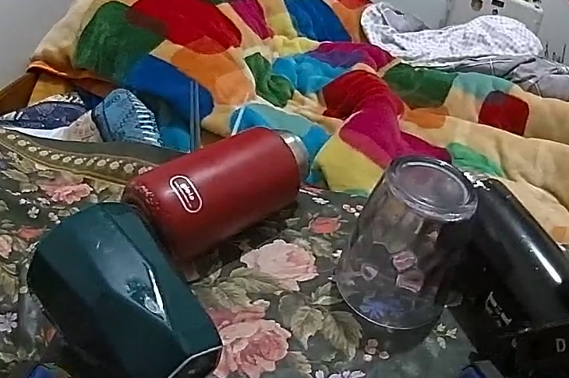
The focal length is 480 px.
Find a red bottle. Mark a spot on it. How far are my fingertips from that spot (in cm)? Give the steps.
Where the fingertips would meet: pixel (254, 355), depth ~ 13.1 cm
Red bottle: pixel (217, 190), depth ~ 27.7 cm
Forward = object depth - fingertip depth = 27.7 - 13.1 = 14.6 cm
Right of the fingertips ~ -2.1 cm
Down from the fingertips ~ -5.8 cm
Total distance = sqrt(forward**2 + right**2 + down**2) = sqrt(14.6**2 + (-2.1)**2 + (-5.8)**2) = 15.8 cm
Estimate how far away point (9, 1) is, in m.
1.298
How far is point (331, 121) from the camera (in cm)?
62.3
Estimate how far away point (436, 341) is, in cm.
26.4
